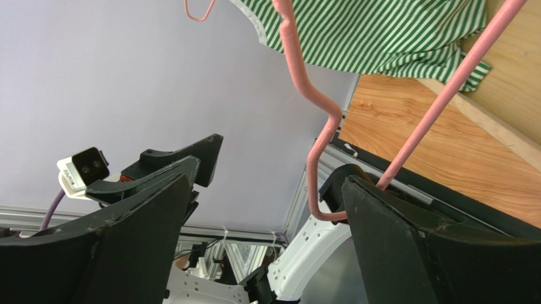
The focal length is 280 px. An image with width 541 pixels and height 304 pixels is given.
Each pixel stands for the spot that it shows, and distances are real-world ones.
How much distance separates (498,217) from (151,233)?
16.52 inches

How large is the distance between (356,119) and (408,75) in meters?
0.189

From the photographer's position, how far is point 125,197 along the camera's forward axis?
284 millimetres

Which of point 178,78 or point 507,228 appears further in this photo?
point 178,78

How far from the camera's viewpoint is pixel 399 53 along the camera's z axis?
0.470 metres

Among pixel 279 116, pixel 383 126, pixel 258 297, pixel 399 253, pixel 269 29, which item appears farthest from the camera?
pixel 279 116

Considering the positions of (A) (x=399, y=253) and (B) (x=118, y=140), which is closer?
(A) (x=399, y=253)

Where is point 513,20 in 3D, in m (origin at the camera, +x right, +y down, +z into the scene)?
(0.327, -0.177, 0.380)

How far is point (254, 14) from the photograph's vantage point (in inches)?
17.68

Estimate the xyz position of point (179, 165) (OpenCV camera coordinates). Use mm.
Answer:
(-90, 13, 278)

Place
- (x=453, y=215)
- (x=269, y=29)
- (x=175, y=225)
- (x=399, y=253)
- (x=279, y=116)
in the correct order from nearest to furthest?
(x=399, y=253)
(x=175, y=225)
(x=453, y=215)
(x=269, y=29)
(x=279, y=116)

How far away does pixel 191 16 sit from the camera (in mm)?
557

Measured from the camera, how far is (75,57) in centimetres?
51.2

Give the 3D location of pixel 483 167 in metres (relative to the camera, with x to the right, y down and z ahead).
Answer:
(0.287, 0.021, 0.382)

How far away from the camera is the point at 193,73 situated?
594 millimetres

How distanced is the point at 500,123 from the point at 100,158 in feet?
1.580

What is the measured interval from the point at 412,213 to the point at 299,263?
387mm

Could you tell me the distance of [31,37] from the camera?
18.91 inches

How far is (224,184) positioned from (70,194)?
0.405 metres

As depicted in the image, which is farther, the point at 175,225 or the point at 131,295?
the point at 175,225

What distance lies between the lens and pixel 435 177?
44.0cm

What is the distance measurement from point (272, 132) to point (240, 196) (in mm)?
185

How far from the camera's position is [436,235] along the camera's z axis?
7.2 cm
